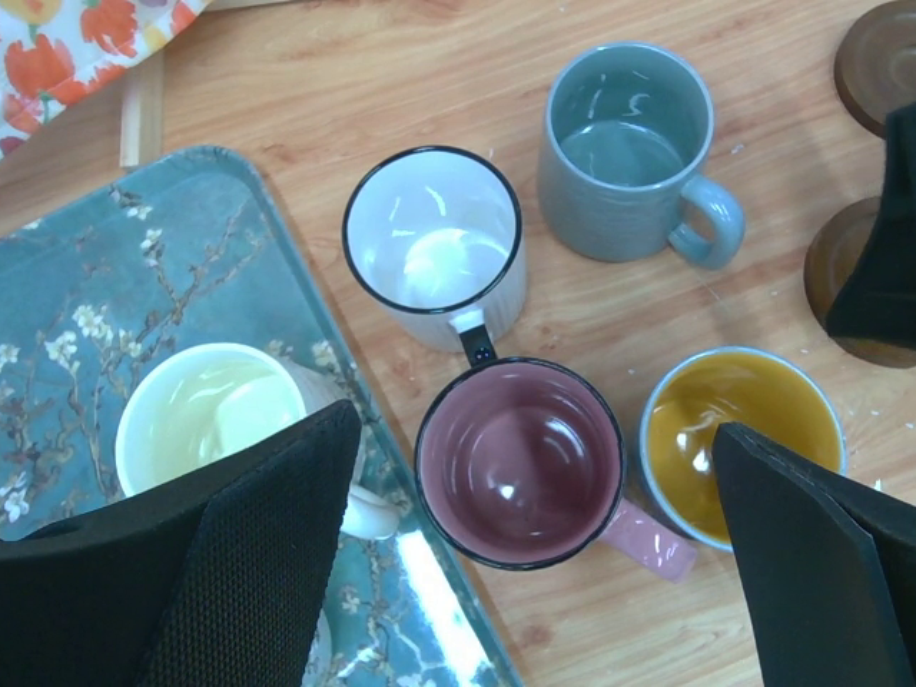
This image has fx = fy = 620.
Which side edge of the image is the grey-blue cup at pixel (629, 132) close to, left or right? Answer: Right.
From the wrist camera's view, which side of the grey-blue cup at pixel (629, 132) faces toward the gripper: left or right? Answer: Left.
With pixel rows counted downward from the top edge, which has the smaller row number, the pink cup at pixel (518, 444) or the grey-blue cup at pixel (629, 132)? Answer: The grey-blue cup.
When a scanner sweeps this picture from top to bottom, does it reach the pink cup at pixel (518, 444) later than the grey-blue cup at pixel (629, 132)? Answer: Yes.
